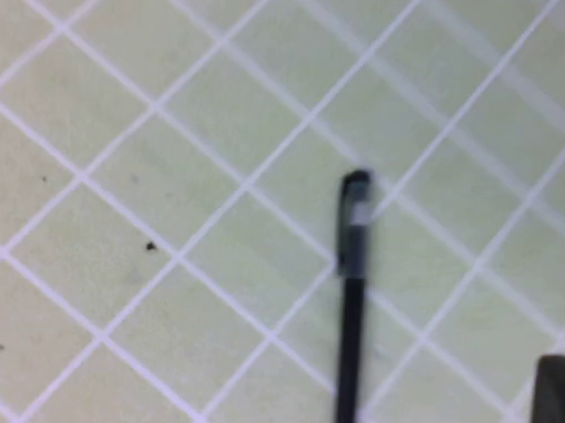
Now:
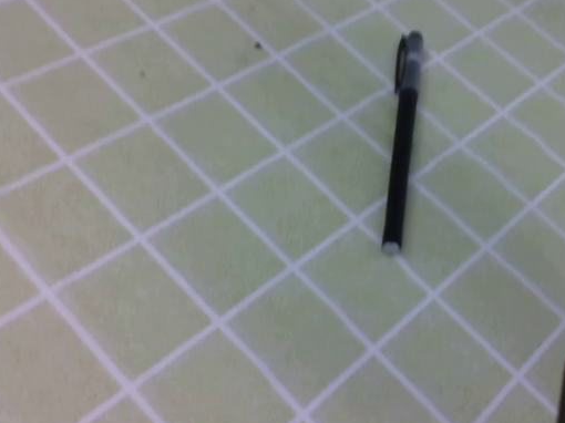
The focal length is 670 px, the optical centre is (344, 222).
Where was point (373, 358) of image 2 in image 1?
out of view
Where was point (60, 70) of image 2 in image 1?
out of view
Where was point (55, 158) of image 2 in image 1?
out of view
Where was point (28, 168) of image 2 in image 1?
out of view
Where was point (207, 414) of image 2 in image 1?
out of view
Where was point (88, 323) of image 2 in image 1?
out of view
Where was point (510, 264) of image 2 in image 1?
out of view
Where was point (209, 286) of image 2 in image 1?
out of view
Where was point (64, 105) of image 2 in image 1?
out of view
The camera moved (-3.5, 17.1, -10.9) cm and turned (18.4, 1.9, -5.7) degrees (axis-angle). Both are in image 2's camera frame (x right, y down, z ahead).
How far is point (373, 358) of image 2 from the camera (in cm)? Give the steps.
In image 1: out of view, so can't triangulate
Estimated depth ≈ 27.7 cm
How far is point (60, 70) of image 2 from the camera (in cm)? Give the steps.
In image 1: out of view, so can't triangulate
Estimated depth ≈ 30.3 cm
